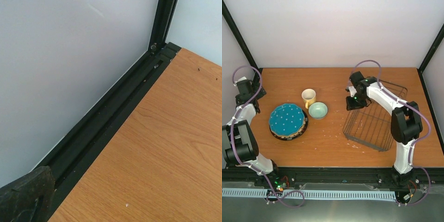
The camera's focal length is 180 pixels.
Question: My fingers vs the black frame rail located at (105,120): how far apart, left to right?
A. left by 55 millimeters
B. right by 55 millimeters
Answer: A.

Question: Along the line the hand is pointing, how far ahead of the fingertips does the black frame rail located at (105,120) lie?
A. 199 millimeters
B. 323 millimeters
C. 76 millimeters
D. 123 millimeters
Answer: A.

